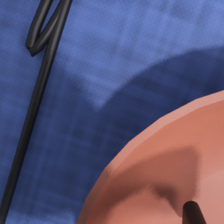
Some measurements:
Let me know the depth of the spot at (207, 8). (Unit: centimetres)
11.8 cm
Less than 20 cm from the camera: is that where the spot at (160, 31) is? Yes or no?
Yes
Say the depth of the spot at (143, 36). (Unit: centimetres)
12.4 cm
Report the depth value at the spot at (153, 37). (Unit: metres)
0.124 m
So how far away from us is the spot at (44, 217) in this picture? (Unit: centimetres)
14.9 cm
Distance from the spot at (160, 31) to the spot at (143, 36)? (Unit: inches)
0.3 in
